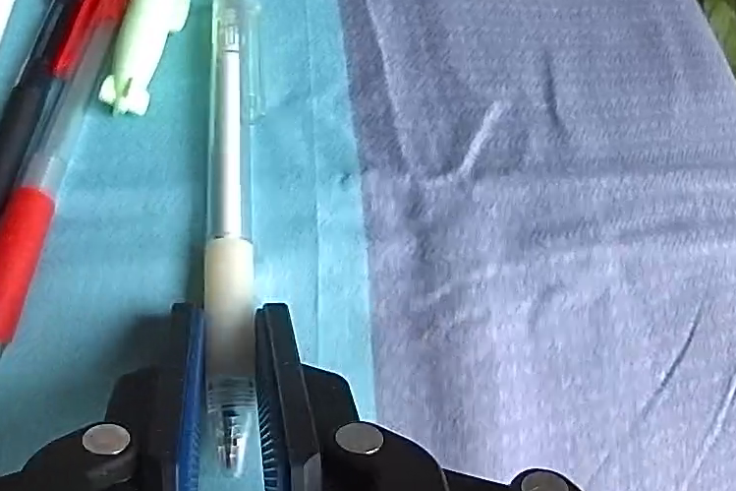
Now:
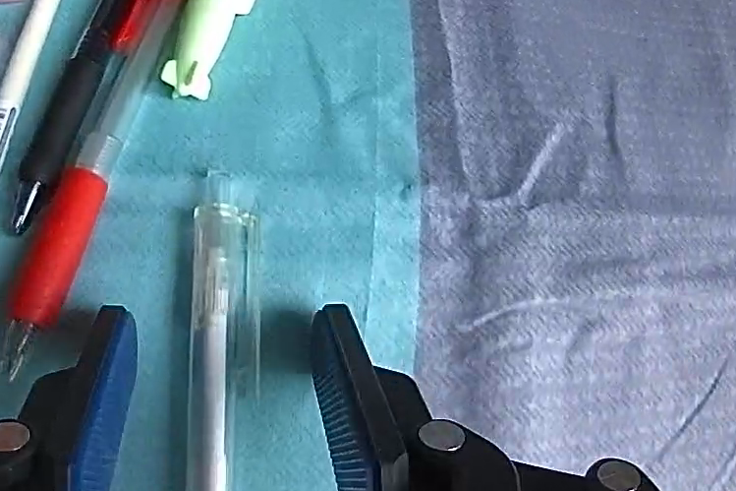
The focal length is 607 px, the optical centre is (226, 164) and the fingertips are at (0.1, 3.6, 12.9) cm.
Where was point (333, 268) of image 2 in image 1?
[280, 261]
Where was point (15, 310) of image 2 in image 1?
out of view
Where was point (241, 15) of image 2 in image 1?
[173, 32]
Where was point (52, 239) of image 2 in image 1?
[5, 257]
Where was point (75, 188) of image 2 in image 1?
[23, 207]
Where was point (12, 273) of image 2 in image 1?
out of view
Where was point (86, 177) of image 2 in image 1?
[34, 196]
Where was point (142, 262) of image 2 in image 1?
[92, 272]
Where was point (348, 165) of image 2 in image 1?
[286, 162]
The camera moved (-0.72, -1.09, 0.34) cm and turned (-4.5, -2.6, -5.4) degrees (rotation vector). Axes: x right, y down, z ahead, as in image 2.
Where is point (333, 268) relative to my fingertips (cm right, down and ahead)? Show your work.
Same point in image 1: (280, 261)
Lens distortion: small
With the camera's turn undone = (280, 261) rotated by (4.5, 2.6, 5.4) degrees = (300, 219)
Parallax in y = 219 − 268 = -49 px
Pixels from centre = 219 − 164 = 55 px
Depth = (focal length × move down − pixels from centre × move ahead) / parallax = (607 × (-1.09) − 55 × 0.34) / (-49) = (-661.63 − 18.7) / (-49) = -680.33 / (-49) = 13.9 cm
Right of the camera = (x − centre x) × depth / focal length = (333 − 226) × 13.9 / 607 = 2.5 cm
Down from the camera = (y − centre y) × depth / focal length = (268 − 164) × 13.9 / 607 = 2.4 cm
Offset = (right, down, depth) − fingertips = (2.5, 2.4, 13.9) − (0.1, 3.6, 12.9) = (2.4, -1.2, 1.0) cm
Between the fingers? maybe
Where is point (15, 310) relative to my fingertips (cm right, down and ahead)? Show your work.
Same point in image 1: out of view, so can't triangulate
Depth by eye ≈ 12.3 cm
Right of the camera ≈ -4.6 cm
Down from the camera ≈ 3.2 cm
Offset = (right, down, depth) − fingertips = (-4.6, 3.2, 12.3) − (0.1, 3.6, 12.9) = (-4.7, -0.4, -0.6) cm
Between the fingers? maybe
